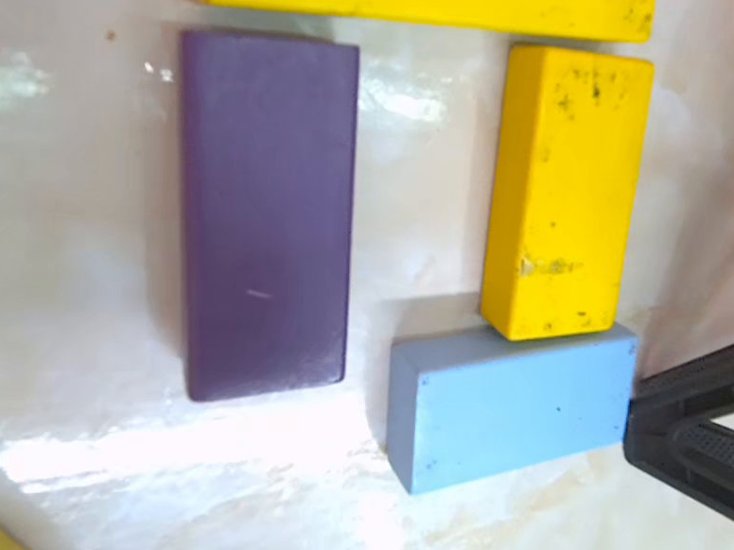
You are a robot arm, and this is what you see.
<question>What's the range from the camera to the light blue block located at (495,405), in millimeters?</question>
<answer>about 141 mm</answer>
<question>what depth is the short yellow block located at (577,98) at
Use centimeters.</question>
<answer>about 13.2 cm</answer>
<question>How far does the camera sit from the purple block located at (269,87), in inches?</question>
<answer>about 4.1 in</answer>
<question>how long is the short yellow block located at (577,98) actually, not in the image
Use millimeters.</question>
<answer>about 58 mm</answer>
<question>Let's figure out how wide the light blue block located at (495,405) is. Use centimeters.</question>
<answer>about 3.0 cm</answer>
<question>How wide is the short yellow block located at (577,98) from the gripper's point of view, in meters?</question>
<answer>about 0.032 m</answer>
